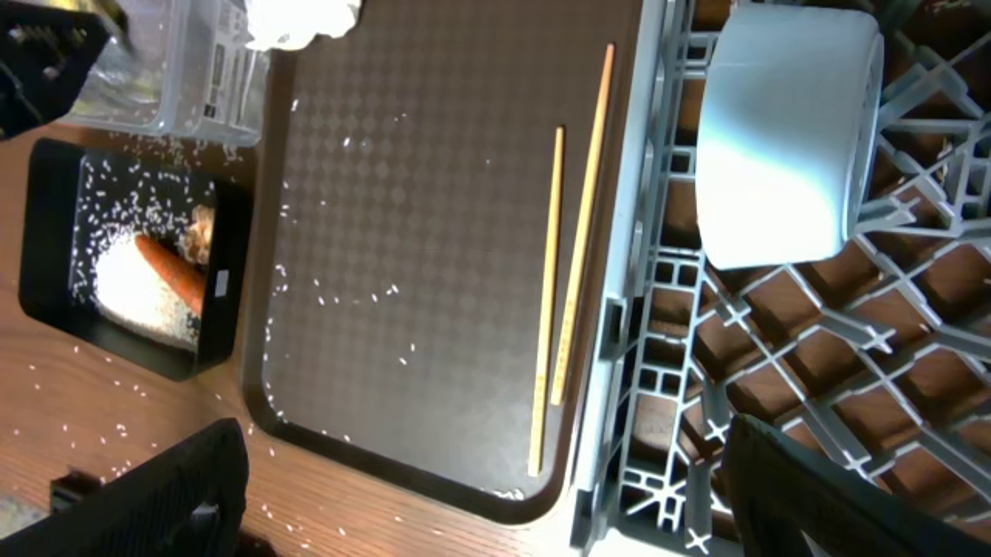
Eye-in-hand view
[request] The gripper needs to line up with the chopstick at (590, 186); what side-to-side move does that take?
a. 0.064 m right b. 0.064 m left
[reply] a
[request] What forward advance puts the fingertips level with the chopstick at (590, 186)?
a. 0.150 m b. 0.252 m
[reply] b
